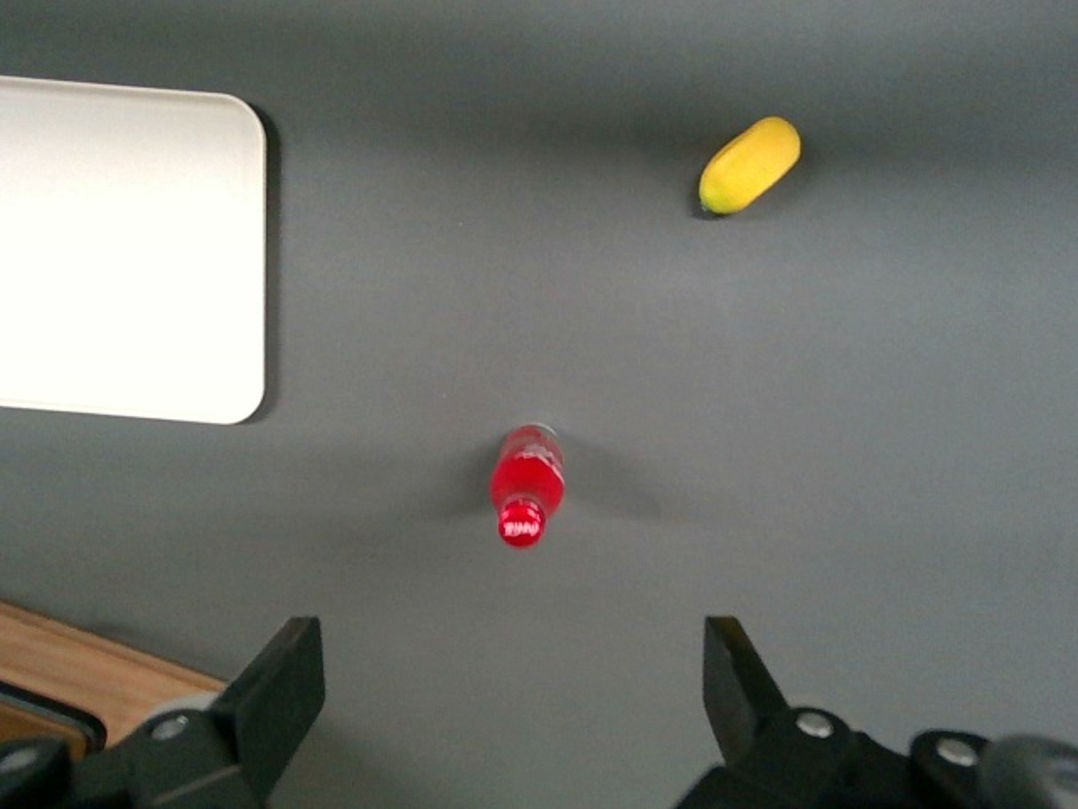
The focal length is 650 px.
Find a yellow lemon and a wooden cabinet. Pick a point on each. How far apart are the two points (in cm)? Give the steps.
Yellow lemon: at (750, 164), depth: about 48.0 cm
Wooden cabinet: at (85, 673), depth: about 54.9 cm
Difference in the image plane: about 68.2 cm
Depth difference = 54.9 - 48.0 = 6.9 cm
Distance = sqrt(difference in the image plane^2 + depth difference^2) = sqrt(68.2^2 + 6.9^2) = 68.5 cm
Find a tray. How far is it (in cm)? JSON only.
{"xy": [125, 253], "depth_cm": 53.8}
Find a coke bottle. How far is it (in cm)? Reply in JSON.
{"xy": [524, 479], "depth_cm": 42.5}
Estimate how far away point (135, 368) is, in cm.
55.4
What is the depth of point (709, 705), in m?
0.131
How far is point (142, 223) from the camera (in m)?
0.533
